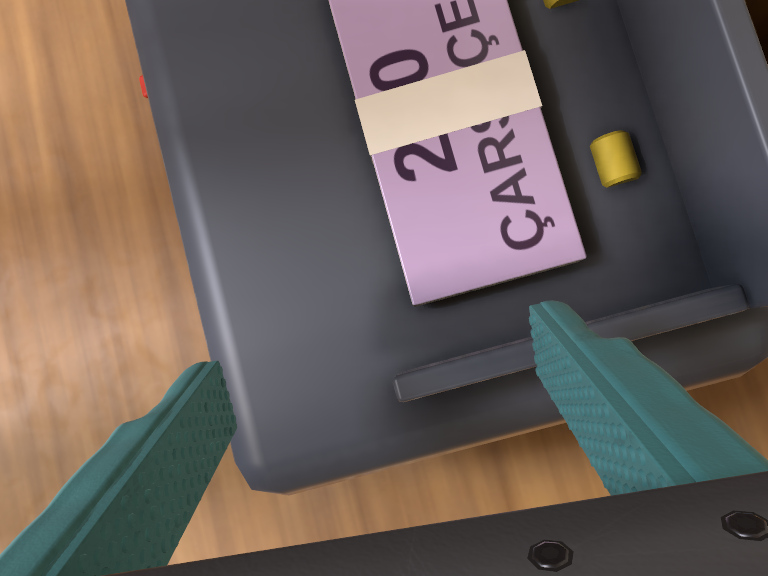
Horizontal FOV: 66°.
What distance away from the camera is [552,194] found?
0.23 metres

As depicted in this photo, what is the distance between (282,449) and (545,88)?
0.18 m

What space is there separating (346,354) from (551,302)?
9.6 centimetres

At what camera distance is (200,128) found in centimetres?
25.5

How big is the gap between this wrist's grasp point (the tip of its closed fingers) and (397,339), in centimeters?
5.7

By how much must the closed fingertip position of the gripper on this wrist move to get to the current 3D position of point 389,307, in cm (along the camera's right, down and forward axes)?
(0.4, -1.7, 5.8)

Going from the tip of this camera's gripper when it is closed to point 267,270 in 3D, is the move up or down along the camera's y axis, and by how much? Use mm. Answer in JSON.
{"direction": "up", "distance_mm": 32}

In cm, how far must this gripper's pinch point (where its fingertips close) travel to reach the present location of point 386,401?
5.9

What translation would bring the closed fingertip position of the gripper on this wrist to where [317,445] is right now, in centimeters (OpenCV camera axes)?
(-2.5, 3.9, 5.5)

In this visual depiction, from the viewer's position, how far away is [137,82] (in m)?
0.42

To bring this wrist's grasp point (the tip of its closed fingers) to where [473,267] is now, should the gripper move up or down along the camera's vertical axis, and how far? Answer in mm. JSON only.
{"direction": "up", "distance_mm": 33}

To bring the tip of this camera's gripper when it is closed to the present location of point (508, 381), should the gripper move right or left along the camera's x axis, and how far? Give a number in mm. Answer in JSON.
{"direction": "right", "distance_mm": 51}

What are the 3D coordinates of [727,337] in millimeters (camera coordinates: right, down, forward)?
(135, 19, 232)

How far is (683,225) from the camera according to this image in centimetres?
23.7

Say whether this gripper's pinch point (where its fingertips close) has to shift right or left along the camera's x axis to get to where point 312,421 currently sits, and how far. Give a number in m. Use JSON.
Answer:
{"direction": "left", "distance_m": 0.028}

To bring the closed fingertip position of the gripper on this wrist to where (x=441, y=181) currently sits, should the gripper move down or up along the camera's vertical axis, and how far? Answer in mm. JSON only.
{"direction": "up", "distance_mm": 67}

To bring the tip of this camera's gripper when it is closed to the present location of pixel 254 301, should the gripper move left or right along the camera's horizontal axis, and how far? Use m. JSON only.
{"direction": "left", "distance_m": 0.052}

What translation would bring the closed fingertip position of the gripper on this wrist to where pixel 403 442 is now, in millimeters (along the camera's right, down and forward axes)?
(10, 38, 56)

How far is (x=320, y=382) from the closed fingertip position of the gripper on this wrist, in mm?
64

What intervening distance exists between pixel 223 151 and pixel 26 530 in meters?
0.18
